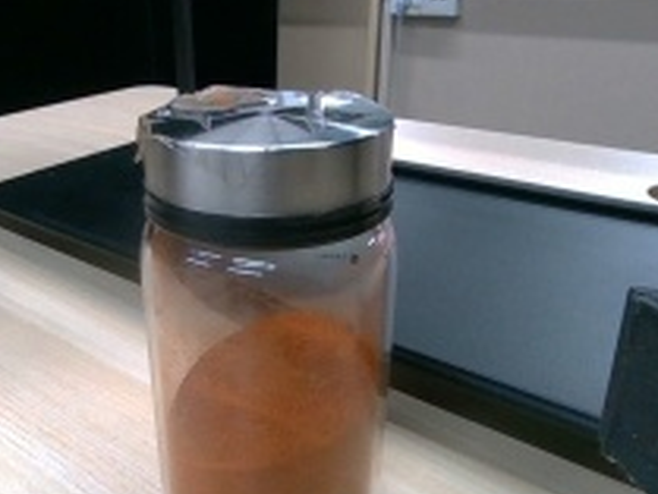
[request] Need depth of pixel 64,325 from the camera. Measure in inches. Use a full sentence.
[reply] Measured from the camera, pixel 64,325 is 12.2 in away.
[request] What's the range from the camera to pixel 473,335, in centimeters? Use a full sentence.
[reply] Measured from the camera, pixel 473,335 is 30.4 cm away.
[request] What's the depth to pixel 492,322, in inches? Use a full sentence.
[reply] The camera is separated from pixel 492,322 by 12.4 in.
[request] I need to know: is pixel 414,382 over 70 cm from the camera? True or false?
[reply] False
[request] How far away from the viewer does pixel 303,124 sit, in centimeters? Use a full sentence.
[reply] The camera is separated from pixel 303,124 by 16.9 cm.
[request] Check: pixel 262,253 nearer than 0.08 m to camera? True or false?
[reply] False
